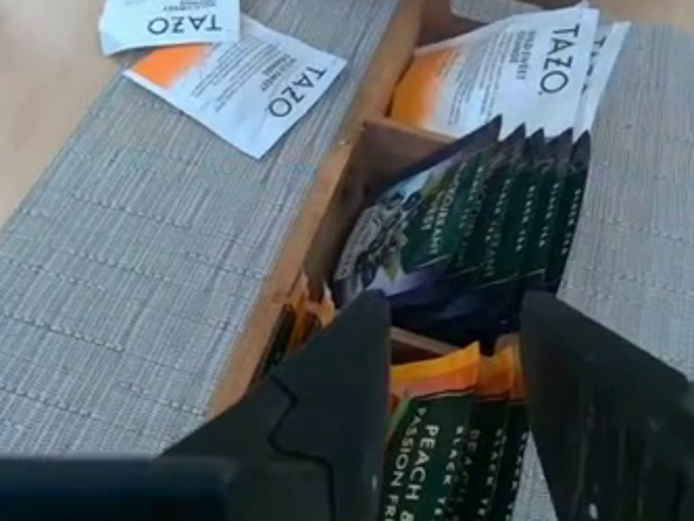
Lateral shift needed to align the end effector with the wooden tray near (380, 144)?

left 12 mm

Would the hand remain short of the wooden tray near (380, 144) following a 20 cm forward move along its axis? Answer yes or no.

no

